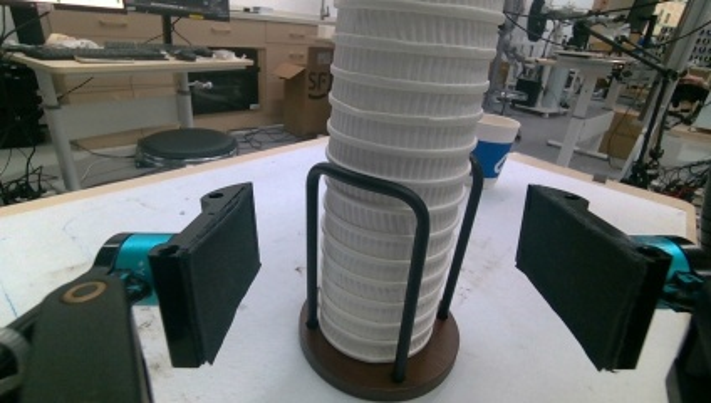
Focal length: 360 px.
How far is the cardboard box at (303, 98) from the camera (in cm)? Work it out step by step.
Physical size ≈ 50.0 cm
Endpoints: (303, 64), (303, 135)
Size in the image = 135 − 64 = 71 px
Distance = focal length × physical size ÷ size in the image = 360 × 50.0 ÷ 71 = 253.5 cm
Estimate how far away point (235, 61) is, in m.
1.622
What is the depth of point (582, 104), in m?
2.390
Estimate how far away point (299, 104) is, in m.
2.703
